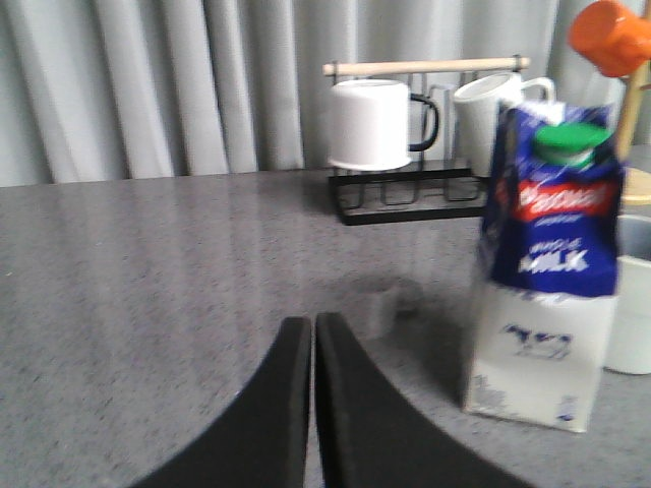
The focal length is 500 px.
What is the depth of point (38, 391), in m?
0.355
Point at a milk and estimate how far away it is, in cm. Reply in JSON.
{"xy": [548, 276], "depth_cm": 27.5}
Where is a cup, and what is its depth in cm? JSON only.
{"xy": [631, 306], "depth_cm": 35.2}
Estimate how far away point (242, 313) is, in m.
0.434
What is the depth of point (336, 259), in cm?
51.7
